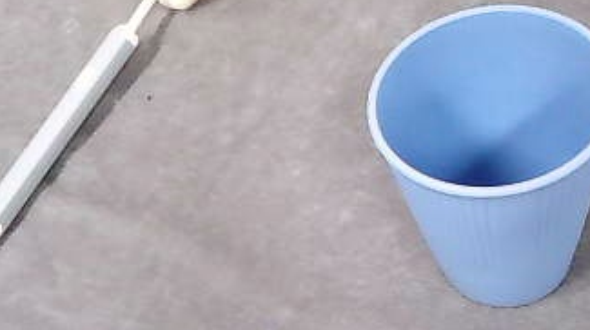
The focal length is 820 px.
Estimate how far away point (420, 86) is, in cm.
30.5
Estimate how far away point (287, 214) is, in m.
0.409
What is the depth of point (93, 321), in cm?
40.7
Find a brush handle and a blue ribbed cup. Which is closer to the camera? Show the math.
Brush handle: at (4, 203), depth ≈ 45.5 cm
Blue ribbed cup: at (496, 102), depth ≈ 32.1 cm
Comparison: 32.1 < 45.5
Closer: blue ribbed cup
